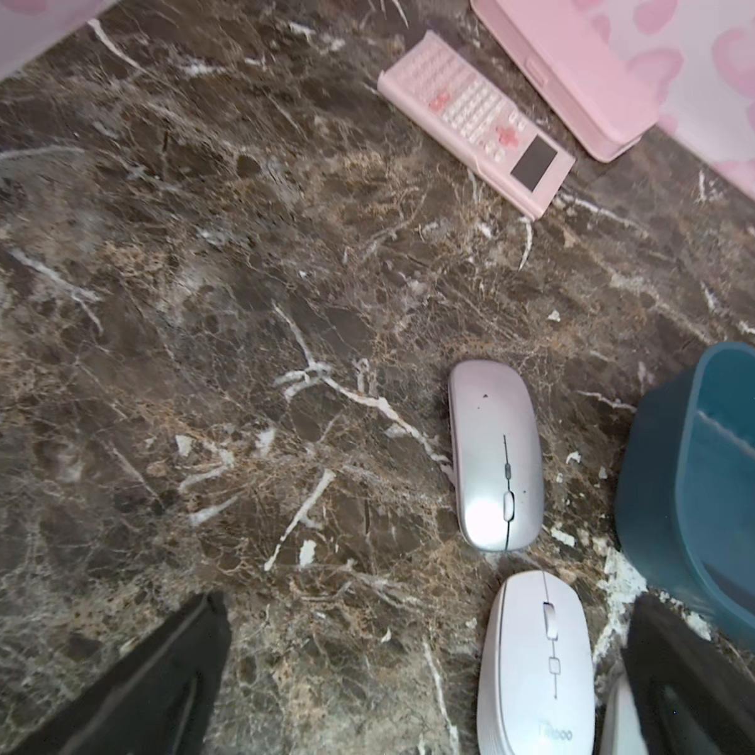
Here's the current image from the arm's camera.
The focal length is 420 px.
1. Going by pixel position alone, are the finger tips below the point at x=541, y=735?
No.
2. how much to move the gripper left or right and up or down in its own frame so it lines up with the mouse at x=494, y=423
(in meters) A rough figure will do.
0.04 meters right and 0.05 meters down.
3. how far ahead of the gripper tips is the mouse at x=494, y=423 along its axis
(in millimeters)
Approximately 152 millimeters.
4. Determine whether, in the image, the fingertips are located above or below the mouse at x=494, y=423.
Below.
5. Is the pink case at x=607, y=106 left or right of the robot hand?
Right.
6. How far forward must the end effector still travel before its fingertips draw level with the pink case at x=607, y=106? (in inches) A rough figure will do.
Approximately 15 inches.
